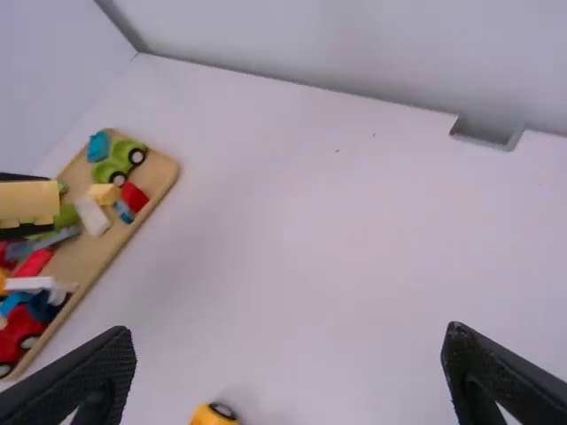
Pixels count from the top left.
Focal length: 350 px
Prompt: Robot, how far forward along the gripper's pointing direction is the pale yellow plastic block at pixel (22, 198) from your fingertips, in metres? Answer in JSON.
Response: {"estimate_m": 0.104}

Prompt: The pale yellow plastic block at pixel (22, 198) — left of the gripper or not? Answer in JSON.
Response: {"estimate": true}

